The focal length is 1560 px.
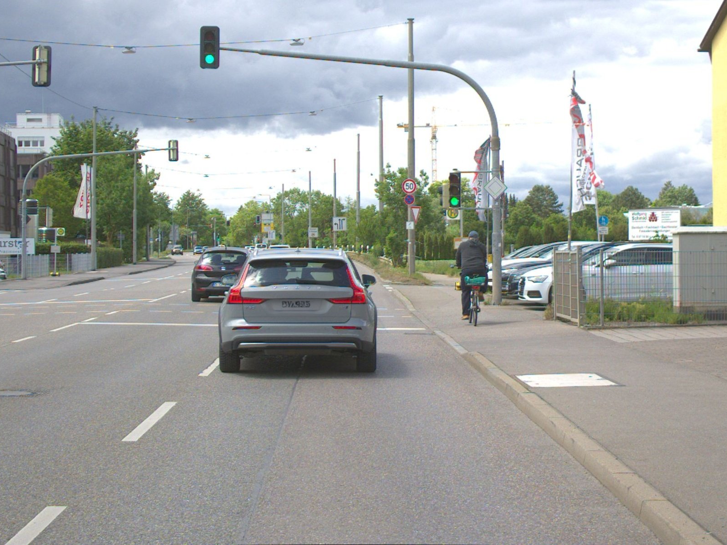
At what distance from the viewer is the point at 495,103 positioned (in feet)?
119

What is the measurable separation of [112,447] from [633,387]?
6000mm

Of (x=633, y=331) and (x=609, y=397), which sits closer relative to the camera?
(x=609, y=397)

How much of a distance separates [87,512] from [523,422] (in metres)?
5.81

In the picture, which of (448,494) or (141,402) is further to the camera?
(141,402)

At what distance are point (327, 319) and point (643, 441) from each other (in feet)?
20.0

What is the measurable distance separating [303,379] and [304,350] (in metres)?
1.69

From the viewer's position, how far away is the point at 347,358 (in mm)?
16862

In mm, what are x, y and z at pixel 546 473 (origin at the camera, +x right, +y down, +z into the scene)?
(1268, 1383, 10820)

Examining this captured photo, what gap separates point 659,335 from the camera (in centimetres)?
2489

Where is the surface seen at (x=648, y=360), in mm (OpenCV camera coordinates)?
(3573, 1101, 19572)

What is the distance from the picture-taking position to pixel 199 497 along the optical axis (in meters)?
9.62

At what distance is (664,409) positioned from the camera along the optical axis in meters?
13.6

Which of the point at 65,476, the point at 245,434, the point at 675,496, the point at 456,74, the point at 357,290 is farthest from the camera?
the point at 456,74

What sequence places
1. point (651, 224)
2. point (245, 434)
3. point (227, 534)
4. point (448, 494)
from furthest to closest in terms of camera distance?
point (651, 224) > point (245, 434) > point (448, 494) > point (227, 534)

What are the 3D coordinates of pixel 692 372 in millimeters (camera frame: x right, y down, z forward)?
(3771, 1139, 17904)

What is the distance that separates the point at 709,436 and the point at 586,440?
0.92m

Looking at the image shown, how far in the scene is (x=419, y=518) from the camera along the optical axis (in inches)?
353

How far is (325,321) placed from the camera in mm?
16911

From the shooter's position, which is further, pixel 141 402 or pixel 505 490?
pixel 141 402

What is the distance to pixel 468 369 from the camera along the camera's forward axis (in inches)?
789

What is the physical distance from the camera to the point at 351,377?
745 inches

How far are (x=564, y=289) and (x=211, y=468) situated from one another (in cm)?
2313
